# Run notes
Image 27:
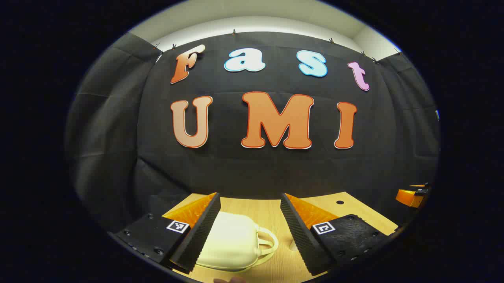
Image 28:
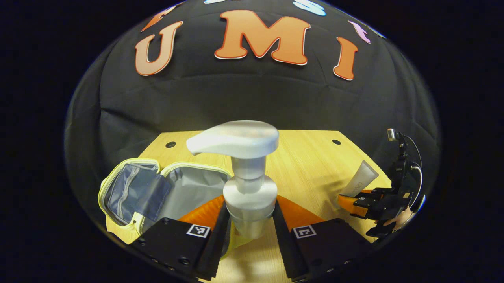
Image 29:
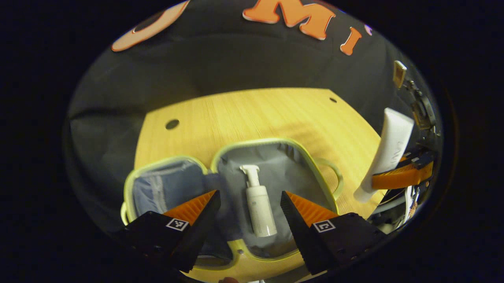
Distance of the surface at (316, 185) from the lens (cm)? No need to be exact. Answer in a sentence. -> The scene depth at the surface at (316, 185) is 25 centimeters.
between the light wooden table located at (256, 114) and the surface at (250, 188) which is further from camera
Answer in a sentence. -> Depth comparison of the light wooden table located at (256, 114) and the surface at (250, 188): the farther is the light wooden table located at (256, 114).
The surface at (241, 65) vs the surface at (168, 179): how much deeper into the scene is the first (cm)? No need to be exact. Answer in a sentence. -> The range offset of the surface at (241, 65) beyond the surface at (168, 179) is 14 centimeters.
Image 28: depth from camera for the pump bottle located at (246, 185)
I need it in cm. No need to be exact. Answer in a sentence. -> The scene depth at the pump bottle located at (246, 185) is 9 centimeters.
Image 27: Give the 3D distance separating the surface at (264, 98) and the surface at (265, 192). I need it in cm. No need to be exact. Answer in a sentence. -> Measured point to point, the surface at (264, 98) and the surface at (265, 192) are 62 centimeters apart.
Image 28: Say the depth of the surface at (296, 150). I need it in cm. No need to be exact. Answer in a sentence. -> The distance between the camera and the surface at (296, 150) comes out to 49 centimeters.
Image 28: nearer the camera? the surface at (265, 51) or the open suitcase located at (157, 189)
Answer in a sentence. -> Between the surface at (265, 51) and the open suitcase located at (157, 189), the one more in the foreground is the open suitcase located at (157, 189).
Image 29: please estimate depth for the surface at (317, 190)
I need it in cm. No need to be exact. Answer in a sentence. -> The estimated depth of the surface at (317, 190) from the camera is 24 centimeters.
